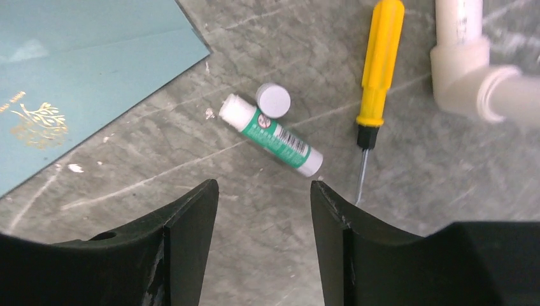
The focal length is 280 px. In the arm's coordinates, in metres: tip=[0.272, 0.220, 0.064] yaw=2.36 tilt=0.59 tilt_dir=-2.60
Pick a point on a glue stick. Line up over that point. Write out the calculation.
Glue stick: at (241, 114)
Where the gripper would land: (255, 155)
Error right in the image ≈ -0.010 m
Error up in the image ≈ 0.033 m
Image right, in the arm's axes = (cos(yaw), sin(yaw)) = (cos(2.36), sin(2.36)) = (-0.710, 0.704)
Image up, in the arm's axes = (-sin(yaw), cos(yaw)) = (-0.704, -0.710)
Move = error right × image right + error up × image up = -0.010 × (-0.710, 0.704) + 0.033 × (-0.704, -0.710) = (-0.016, -0.030) m
New position = tip + move = (0.272, 0.220) + (-0.016, -0.030) = (0.256, 0.190) m
Distance to move = √((-0.016)² + (-0.030)²) = 0.034 m
Lined up before the move (within 0.02 m)? 0.034 ≥ 0.02, so no
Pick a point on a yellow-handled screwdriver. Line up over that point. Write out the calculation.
Yellow-handled screwdriver: at (390, 32)
Where the gripper would land: (255, 155)
Error right in the image ≈ 0.087 m
Error up in the image ≈ 0.083 m
Image right, in the arm's axes = (cos(yaw), sin(yaw)) = (cos(2.36), sin(2.36)) = (-0.710, 0.704)
Image up, in the arm's axes = (-sin(yaw), cos(yaw)) = (-0.704, -0.710)
Move = error right × image right + error up × image up = 0.087 × (-0.710, 0.704) + 0.083 × (-0.704, -0.710) = (-0.120, 0.002) m
New position = tip + move = (0.272, 0.220) + (-0.120, 0.002) = (0.152, 0.222) m
Distance to move = √((-0.120)² + 0.002²) = 0.120 m
Lined up before the move (within 0.02 m)? 0.120 ≥ 0.02, so no
